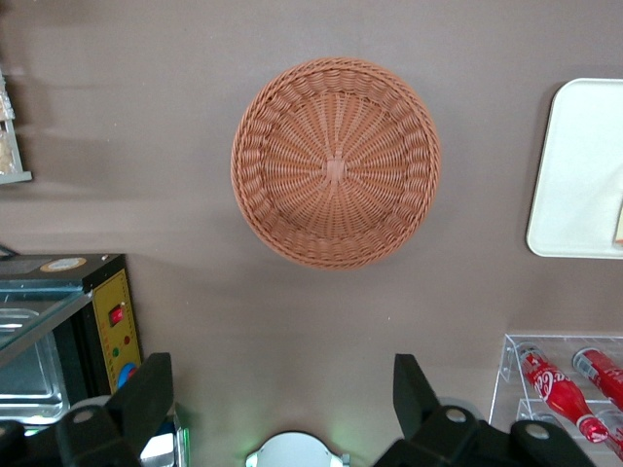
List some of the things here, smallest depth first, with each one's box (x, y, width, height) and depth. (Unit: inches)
1. black yellow toaster oven: [0, 254, 141, 172], 20.4 in
2. red soda bottle: [517, 342, 91, 101], 21.5 in
3. round wicker basket: [232, 57, 208, 212], 22.5 in
4. white rectangular tray: [527, 79, 96, 180], 23.0 in
5. red soda bottle: [572, 347, 51, 63], 24.5 in
6. clear plastic tray: [489, 335, 134, 132], 27.0 in

